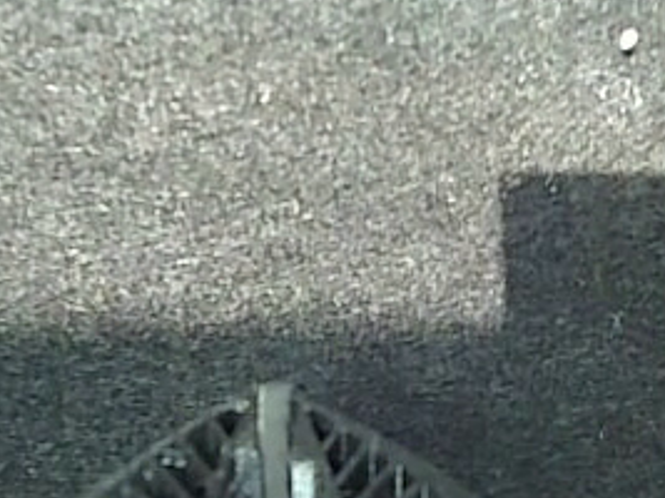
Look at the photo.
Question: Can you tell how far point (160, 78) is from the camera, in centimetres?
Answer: around 15 cm

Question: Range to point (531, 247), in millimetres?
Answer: around 157 mm

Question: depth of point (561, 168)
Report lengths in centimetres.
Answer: around 15 cm

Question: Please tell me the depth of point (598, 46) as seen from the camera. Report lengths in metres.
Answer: around 0.15 m

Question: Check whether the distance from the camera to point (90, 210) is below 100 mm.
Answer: no

